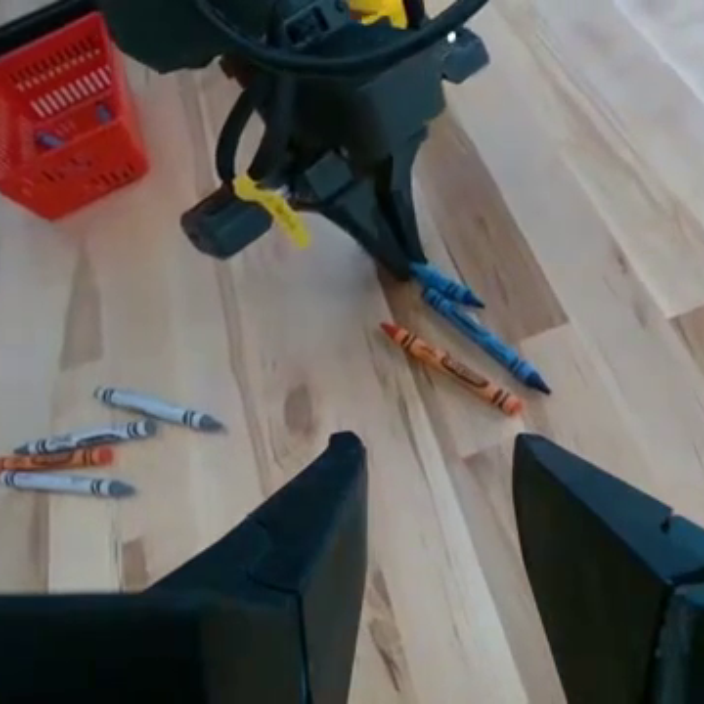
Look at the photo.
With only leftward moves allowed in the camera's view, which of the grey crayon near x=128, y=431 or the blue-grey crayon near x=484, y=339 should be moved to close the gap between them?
the blue-grey crayon
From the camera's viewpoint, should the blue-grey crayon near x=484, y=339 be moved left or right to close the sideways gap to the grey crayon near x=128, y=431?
left
